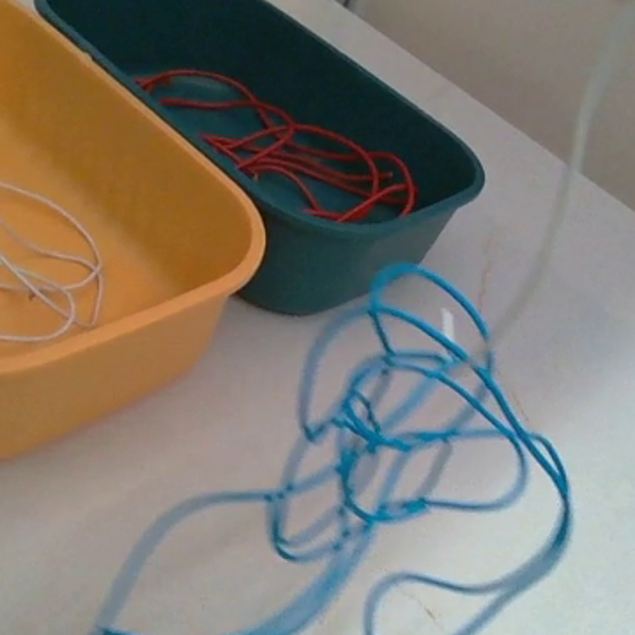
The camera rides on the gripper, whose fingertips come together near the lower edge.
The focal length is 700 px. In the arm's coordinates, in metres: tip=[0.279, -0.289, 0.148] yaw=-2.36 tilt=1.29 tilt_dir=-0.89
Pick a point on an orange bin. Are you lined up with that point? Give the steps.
Orange bin: pixel (85, 374)
Where the gripper would land if it went straight down: below the picture
Offset right in the picture ≈ -0.046 m
Offset up in the picture ≈ 0.116 m
Picture right, in the arm's axes = (cos(yaw), sin(yaw)) = (cos(-2.36), sin(-2.36)) = (-0.710, -0.704)
Picture up, in the arm's axes = (-sin(yaw), cos(yaw)) = (0.704, -0.710)
Move = offset right × picture right + offset up × picture up = -0.046 × (-0.710, -0.704) + 0.116 × (0.704, -0.710) = (0.114, -0.050) m
Target = tip + move = (0.279, -0.289) + (0.114, -0.050) = (0.393, -0.339) m
Distance to move = √(0.114² + (-0.050)²) = 0.124 m
Lined up (within 0.02 m)? 0.124 ≥ 0.02, so no
